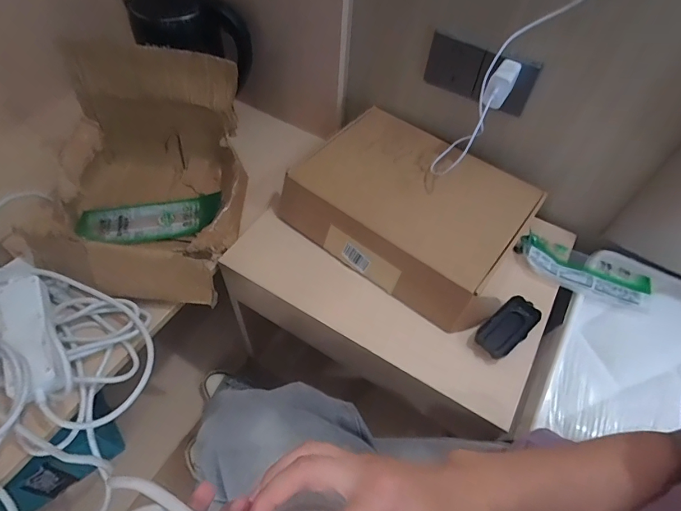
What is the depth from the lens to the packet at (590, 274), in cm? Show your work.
Edge pixels: (515, 246), (648, 297)
True span across the line of sight ≈ 23.9 cm
Apparent span = √((648 - 515)² + (297 - 246)²) = 142 px
Focal length ≈ 410 px
Distance = focal length · true span / apparent span = 410 · 23.9 / 142 = 69.0 cm
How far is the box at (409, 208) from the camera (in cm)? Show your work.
Edge pixels: (282, 192), (500, 304)
True span across the line of sight ≈ 41.9 cm
Apparent span = √((500 - 282)² + (304 - 192)²) = 245 px
Distance = focal length · true span / apparent span = 410 · 41.9 / 245 = 70.1 cm
